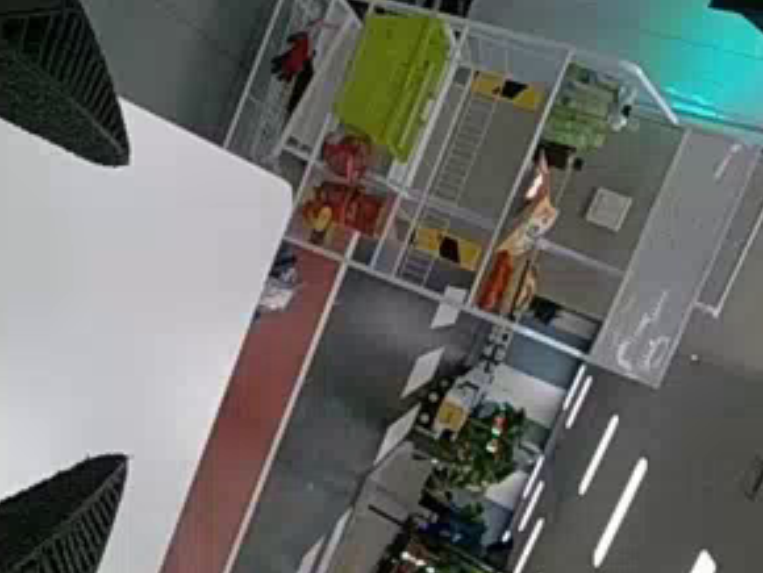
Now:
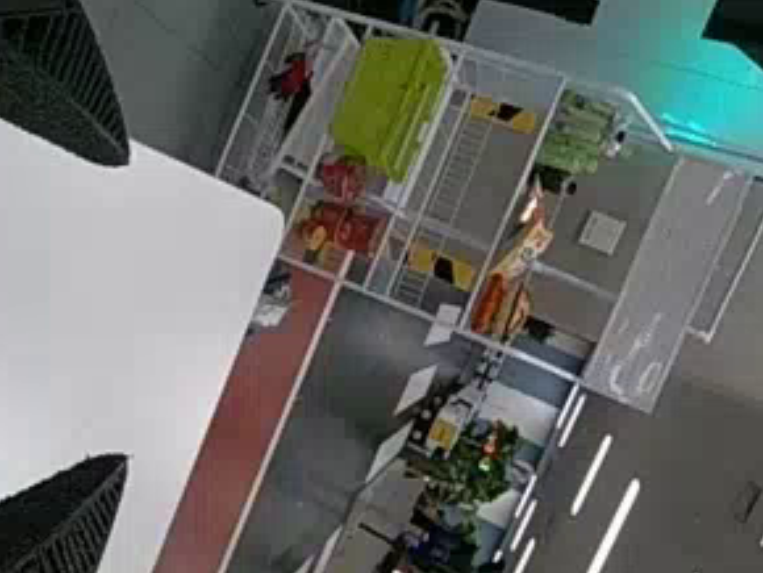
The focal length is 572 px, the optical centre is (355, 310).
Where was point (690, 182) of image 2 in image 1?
[697, 157]
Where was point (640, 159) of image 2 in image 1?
[646, 133]
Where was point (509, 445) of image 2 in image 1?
[516, 426]
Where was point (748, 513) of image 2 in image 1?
[757, 489]
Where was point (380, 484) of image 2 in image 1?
[388, 467]
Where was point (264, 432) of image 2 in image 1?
[273, 415]
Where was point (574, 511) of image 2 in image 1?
[582, 490]
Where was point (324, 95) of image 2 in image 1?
[327, 75]
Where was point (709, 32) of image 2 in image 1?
[716, 2]
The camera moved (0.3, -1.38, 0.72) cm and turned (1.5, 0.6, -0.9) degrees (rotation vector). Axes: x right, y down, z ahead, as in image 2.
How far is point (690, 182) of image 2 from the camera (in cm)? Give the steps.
In image 1: (697, 157)
Lens distortion: small
With the camera's turn undone = (697, 157) rotated by (-1.5, -0.6, 0.9) degrees = (689, 179)
Shift in y = 179 - 182 = -3 px, too small to triangulate
Depth ≈ 157.4 cm
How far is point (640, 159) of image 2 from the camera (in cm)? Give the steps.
In image 1: (646, 133)
Lens distortion: small
With the camera's turn undone = (646, 133) rotated by (-1.5, -0.6, 0.9) degrees = (639, 155)
Shift in y = 155 - 159 = -4 px, too small to triangulate
Depth ≈ 201.3 cm
